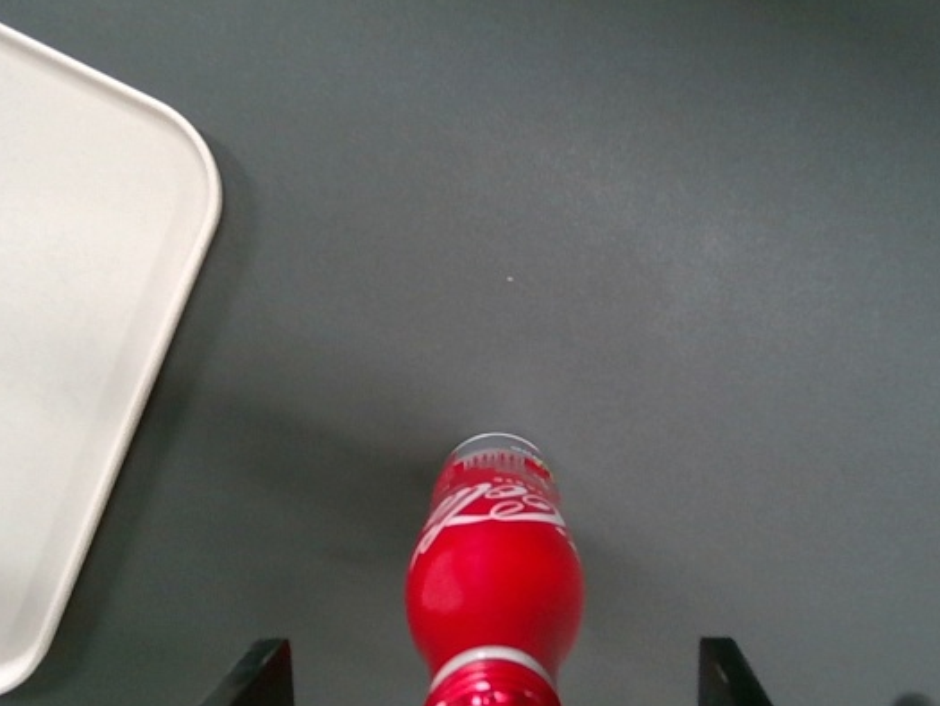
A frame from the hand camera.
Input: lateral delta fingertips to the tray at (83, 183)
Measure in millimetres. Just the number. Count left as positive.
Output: 166
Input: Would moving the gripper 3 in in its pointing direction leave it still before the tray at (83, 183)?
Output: Yes.
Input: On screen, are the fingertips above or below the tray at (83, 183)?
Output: Below.
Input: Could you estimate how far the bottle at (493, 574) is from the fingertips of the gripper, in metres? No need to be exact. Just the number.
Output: 0.02
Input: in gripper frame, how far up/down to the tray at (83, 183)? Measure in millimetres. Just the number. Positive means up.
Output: 128
